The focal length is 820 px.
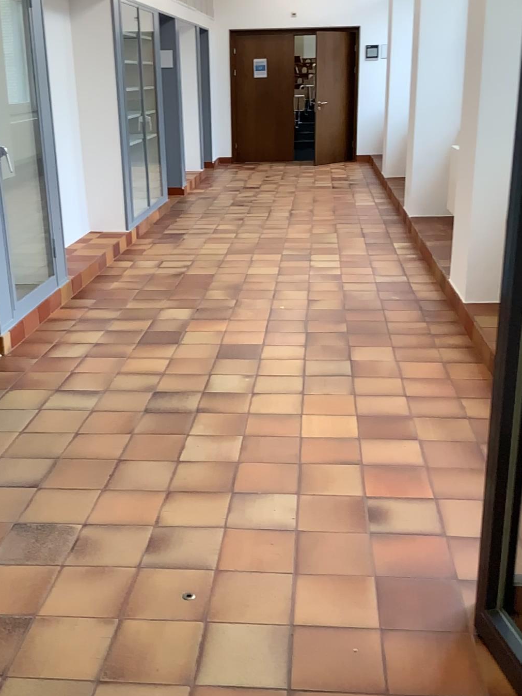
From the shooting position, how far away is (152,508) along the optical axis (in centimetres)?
298

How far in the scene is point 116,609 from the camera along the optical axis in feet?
7.94

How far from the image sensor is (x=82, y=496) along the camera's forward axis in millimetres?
3061

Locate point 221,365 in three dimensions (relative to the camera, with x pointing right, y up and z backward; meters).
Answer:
(-0.21, -0.09, -4.42)

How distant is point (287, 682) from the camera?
6.98 ft

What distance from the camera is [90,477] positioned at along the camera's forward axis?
3208 mm

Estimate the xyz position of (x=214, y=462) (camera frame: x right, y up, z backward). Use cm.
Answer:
(-19, -46, -334)

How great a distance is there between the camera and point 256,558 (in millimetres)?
2675

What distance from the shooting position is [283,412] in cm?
382

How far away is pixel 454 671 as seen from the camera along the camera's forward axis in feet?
7.10

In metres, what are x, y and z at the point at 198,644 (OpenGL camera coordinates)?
(-0.17, -0.81, -2.27)

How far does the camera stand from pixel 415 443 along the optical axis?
349cm

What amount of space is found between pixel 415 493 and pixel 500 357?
3.70ft
